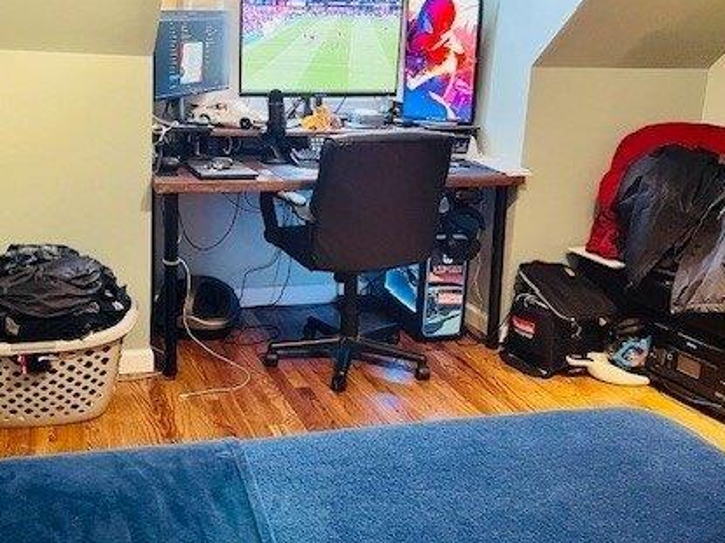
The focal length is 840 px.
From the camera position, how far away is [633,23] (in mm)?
3349

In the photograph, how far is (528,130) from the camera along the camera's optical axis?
351 cm

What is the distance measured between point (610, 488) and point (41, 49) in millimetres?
2237

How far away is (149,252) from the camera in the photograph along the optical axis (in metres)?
3.10

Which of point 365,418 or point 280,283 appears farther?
point 280,283

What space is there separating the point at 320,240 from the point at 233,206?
999 mm

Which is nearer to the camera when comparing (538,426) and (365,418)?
(538,426)

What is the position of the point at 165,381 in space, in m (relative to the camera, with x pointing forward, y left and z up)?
(3.12, 0.74, -0.41)

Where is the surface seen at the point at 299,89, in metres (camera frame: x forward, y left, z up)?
(3.51, 0.26, 0.77)

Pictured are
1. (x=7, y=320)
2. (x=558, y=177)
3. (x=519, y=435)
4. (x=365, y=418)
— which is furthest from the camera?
(x=558, y=177)

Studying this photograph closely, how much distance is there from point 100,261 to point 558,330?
1.78m

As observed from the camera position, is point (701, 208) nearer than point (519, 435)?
No

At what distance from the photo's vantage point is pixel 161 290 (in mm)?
3319

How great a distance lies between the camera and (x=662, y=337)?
3.34 metres

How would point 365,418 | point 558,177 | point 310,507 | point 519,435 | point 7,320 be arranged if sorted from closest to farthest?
point 310,507, point 519,435, point 7,320, point 365,418, point 558,177

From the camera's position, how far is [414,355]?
10.9 feet

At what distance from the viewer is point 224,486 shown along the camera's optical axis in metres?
1.46

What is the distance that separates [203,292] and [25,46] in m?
1.31

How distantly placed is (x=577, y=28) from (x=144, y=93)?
1675 mm

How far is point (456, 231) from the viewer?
355 cm

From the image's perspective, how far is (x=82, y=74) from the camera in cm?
282

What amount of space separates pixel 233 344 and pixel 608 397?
59.0 inches

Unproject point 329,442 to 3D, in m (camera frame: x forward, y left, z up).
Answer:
(1.66, 0.07, -0.33)
